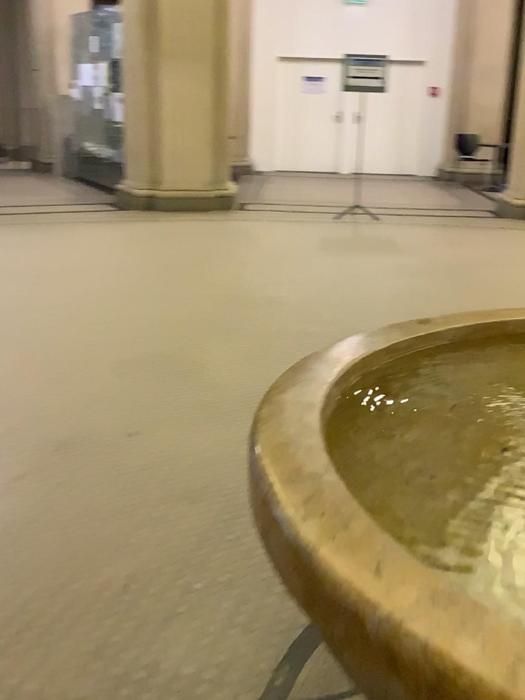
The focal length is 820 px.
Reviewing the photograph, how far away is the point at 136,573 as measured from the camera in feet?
8.09

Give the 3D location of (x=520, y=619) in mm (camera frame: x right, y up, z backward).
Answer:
(368, -384, -1196)

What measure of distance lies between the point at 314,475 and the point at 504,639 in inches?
17.5

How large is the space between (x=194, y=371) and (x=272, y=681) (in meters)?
2.25

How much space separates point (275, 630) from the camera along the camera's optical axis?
2239mm

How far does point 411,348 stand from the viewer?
208 centimetres

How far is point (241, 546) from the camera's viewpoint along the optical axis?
2.62m

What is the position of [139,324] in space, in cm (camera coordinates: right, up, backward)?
(-71, 15, -480)

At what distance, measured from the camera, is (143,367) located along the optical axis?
13.7 ft

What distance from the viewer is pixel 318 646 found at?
2134mm

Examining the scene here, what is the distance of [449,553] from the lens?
4.54 feet

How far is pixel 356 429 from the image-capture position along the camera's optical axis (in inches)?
70.0

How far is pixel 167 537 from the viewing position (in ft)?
8.71

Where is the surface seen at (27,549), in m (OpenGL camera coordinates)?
(-0.72, -0.61, -2.58)
